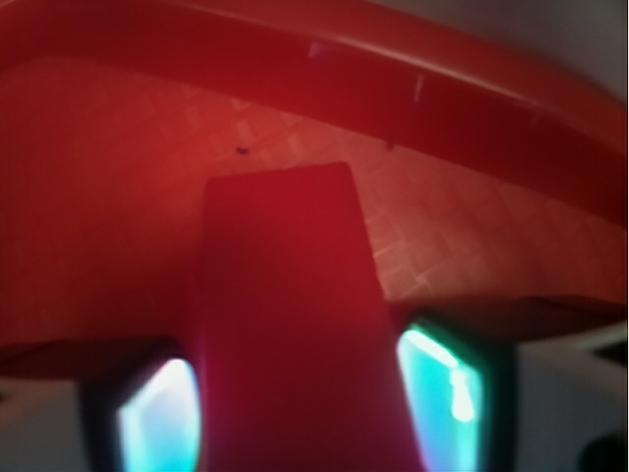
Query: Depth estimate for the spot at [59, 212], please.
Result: 68 mm.
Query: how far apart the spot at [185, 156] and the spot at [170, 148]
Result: 4 mm.
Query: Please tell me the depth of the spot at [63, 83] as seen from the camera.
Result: 73 mm.
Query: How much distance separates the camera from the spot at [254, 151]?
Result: 71 mm.
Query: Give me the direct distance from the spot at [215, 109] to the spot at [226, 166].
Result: 14 mm.
